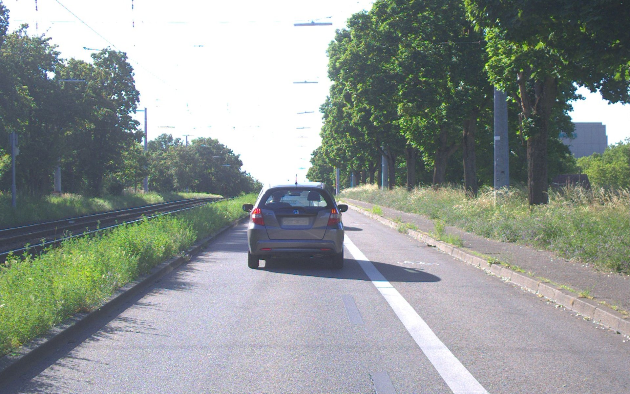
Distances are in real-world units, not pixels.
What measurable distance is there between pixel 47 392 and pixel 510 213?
22.2 meters

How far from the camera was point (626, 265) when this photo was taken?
1695cm

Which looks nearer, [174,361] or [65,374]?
[65,374]

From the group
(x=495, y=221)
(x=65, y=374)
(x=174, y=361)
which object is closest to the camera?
(x=65, y=374)

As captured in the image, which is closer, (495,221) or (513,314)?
(513,314)

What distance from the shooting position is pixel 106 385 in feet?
27.5

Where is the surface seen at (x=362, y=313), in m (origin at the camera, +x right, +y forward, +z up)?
(0.57, 12.91, -1.37)

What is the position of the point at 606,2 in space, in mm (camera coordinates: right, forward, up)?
(4272, 16365, 2749)

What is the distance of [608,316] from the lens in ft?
41.6

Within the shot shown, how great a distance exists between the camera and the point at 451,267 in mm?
20459

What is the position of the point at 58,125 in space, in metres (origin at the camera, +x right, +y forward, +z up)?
(-18.05, 79.83, 4.75)

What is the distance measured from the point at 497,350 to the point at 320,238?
827 cm

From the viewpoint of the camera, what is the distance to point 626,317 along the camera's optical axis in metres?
12.3

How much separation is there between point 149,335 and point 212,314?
5.62 feet

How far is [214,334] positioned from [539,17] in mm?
8556

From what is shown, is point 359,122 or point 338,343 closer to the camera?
point 338,343

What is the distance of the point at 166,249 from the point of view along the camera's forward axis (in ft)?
57.1

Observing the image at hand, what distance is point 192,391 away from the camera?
322 inches

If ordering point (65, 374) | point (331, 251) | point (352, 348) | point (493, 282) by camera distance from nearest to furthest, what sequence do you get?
point (65, 374), point (352, 348), point (493, 282), point (331, 251)

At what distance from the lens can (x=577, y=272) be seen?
1737 centimetres

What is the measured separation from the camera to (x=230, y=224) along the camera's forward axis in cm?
3186

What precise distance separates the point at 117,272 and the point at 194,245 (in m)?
7.63

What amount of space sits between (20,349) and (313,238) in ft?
31.5
